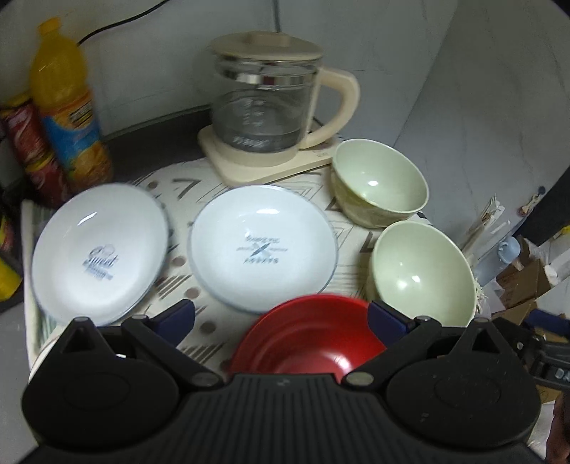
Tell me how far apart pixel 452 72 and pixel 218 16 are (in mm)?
761

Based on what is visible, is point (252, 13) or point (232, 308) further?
point (252, 13)

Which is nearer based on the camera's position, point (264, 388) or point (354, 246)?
point (264, 388)

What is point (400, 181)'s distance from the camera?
391mm

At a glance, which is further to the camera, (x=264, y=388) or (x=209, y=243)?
(x=209, y=243)

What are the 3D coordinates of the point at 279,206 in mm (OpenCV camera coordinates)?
(-8, -42, 351)

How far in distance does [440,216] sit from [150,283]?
102.1 centimetres

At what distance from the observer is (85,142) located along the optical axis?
0.264 meters

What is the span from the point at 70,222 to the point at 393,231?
0.422 metres

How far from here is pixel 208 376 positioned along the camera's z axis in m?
0.061

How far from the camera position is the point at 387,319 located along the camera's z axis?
114mm

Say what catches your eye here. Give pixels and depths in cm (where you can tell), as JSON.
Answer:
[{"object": "glass kettle", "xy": [267, 107]}, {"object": "red bowl", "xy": [310, 336], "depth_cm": 24.1}, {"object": "patterned cloth", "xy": [208, 315], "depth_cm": 27.1}]

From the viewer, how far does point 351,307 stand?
22.8 cm

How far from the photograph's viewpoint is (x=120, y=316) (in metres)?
0.234

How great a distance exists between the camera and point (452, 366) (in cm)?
5.7

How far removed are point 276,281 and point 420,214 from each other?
278 millimetres

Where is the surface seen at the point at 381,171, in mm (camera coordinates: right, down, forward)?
(155, -109, 403)

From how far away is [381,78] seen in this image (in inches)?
24.52
